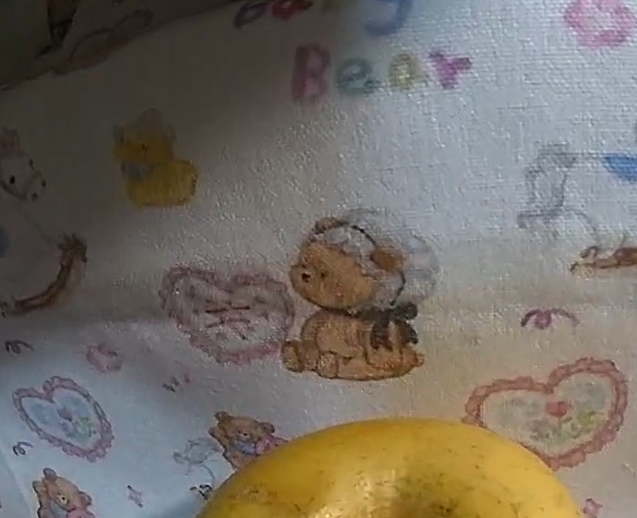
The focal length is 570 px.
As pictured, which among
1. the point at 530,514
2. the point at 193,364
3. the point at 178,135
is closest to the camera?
the point at 530,514

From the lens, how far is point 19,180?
0.110m

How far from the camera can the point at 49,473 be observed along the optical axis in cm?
16.3

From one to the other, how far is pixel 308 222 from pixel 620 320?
61 mm

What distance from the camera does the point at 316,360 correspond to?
117mm

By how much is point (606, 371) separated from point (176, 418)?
0.335 ft

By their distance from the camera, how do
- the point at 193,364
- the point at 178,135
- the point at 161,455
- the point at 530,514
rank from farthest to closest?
the point at 161,455 > the point at 193,364 > the point at 178,135 > the point at 530,514

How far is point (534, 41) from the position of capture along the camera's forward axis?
78 mm

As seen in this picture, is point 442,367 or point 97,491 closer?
point 442,367

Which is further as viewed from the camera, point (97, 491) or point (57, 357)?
point (97, 491)

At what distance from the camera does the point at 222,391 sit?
128 millimetres

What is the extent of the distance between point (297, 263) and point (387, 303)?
0.018 meters

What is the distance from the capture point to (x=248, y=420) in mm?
131

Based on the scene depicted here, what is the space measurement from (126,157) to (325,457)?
6.6cm

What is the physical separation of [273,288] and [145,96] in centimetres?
4.5

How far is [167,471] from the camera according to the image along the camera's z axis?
14.9cm

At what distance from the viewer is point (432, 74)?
0.084m

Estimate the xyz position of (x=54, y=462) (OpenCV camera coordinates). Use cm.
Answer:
(-8.7, 6.0, 16.1)

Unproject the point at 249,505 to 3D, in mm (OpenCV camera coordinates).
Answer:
(-11, 38, 82)

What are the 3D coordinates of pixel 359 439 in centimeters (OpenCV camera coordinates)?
(0.7, 3.0, 9.1)

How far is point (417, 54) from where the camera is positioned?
0.274ft

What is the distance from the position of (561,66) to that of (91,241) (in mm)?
93

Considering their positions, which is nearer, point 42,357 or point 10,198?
point 10,198
